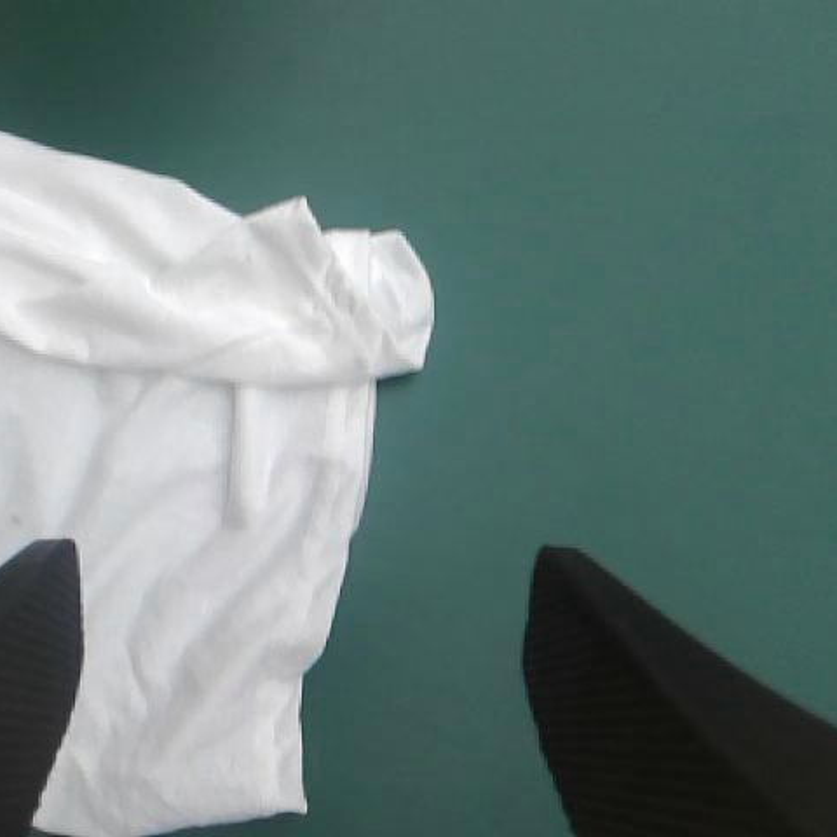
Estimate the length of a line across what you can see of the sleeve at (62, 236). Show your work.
Physical span ≈ 9.7 cm
Endpoints: (24, 346), (89, 160)
Apparent span = √((89 - 24)² + (346 - 160)²) = 197 px
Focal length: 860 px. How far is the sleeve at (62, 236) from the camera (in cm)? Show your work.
Distance = focal length · physical span / apparent span = 860 · 9.7 / 197 = 42.3 cm
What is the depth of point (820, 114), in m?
0.439
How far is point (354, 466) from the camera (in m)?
0.386
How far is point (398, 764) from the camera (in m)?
0.357
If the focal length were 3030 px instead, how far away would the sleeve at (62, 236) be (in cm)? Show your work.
Distance = focal length · physical span / apparent span = 3030 · 9.7 / 197 = 149.2 cm
